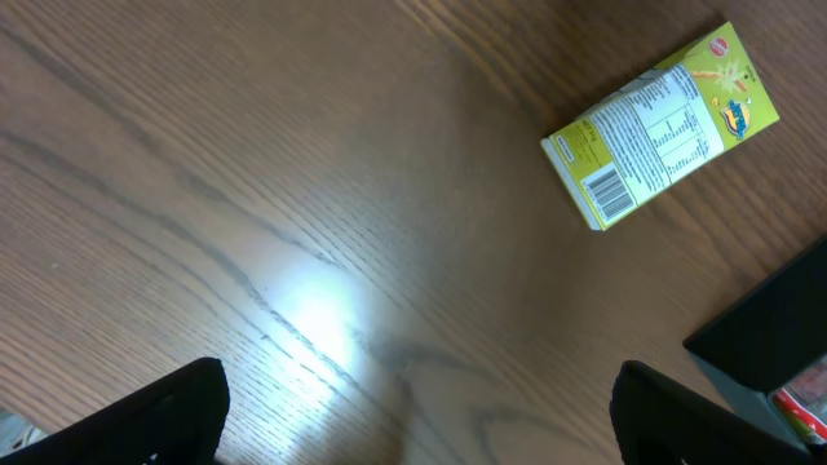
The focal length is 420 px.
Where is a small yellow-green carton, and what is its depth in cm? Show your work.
Location: (659, 123)
Edge pixels: (567, 188), (753, 69)
Apparent size = √((753 − 567)² + (188 − 69)²) = 221 px
Real size ≈ 15.1 cm
Depth = focal length × real size ÷ apparent size = 420 × 15.1 ÷ 221 = 28.7 cm
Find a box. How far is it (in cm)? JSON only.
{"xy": [775, 323], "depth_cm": 30.2}
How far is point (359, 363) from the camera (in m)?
0.342
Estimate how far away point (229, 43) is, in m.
0.310
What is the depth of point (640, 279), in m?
0.336
